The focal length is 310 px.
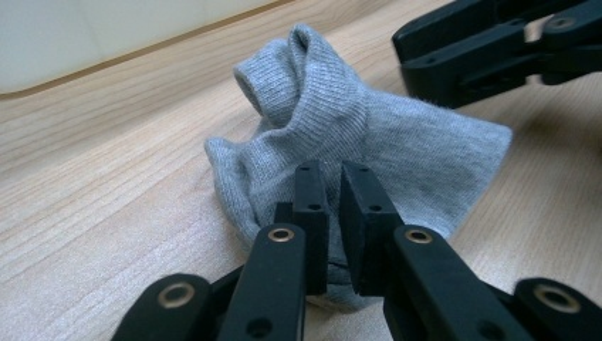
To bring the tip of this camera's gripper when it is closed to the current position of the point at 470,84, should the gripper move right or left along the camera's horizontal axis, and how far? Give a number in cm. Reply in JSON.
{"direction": "right", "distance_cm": 5.2}

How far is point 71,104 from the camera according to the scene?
0.13m

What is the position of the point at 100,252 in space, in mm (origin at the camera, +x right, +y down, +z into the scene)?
(-67, 27, 101)

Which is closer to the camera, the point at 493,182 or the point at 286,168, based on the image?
the point at 286,168

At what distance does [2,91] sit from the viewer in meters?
0.12

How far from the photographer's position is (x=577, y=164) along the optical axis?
16.0cm

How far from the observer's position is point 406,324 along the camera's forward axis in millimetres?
59

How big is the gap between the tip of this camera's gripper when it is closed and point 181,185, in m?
0.06

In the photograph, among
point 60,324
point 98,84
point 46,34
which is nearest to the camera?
point 60,324

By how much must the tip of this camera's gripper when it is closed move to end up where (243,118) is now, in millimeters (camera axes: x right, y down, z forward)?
(-37, -32, 31)

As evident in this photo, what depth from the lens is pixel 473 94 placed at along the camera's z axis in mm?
115

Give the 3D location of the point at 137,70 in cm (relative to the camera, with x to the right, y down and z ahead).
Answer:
(-8.1, -5.0, 15.2)

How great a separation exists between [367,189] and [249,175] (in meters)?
0.04

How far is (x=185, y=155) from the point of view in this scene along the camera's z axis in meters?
0.13

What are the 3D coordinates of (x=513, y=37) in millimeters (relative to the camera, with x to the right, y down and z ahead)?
(71, -45, 102)

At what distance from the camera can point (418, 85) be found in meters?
0.12

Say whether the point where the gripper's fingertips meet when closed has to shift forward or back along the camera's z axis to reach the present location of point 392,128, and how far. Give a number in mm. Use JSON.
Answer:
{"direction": "back", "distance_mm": 25}

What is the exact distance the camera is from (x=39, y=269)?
0.314 feet

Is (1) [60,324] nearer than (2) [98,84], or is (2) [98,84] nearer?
(1) [60,324]

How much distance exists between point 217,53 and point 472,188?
5.61 inches

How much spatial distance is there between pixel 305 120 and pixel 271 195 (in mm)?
24

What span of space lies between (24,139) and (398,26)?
0.718ft

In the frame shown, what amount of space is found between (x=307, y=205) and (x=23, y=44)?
0.13 metres

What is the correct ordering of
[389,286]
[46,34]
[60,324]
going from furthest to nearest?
[46,34], [60,324], [389,286]

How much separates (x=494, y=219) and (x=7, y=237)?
0.18 m

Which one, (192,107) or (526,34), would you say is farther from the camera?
(192,107)

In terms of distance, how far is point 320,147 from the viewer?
0.305ft
